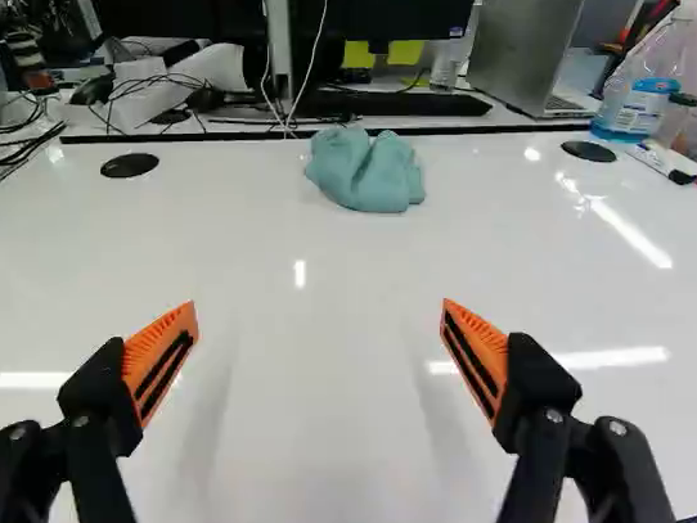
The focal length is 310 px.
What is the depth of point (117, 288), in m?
0.303
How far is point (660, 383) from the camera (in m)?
0.237
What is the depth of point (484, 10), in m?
0.767
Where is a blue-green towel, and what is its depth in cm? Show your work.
Location: (364, 176)
Edge pixels: (307, 165), (421, 174)
Size in pixels = √((421 − 307)² + (174 − 165)²) = 114 px
True size ≈ 17.7 cm
Depth = focal length × true size ÷ size in pixels = 310 × 17.7 ÷ 114 = 48.1 cm
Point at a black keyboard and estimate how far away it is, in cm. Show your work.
Location: (322, 103)
Edge pixels: (300, 104), (488, 104)
Size in pixels = 488 − 300 = 188 px
True size ≈ 42.2 cm
Depth = focal length × true size ÷ size in pixels = 310 × 42.2 ÷ 188 = 69.6 cm
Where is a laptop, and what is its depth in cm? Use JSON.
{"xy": [527, 26], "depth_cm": 65.2}
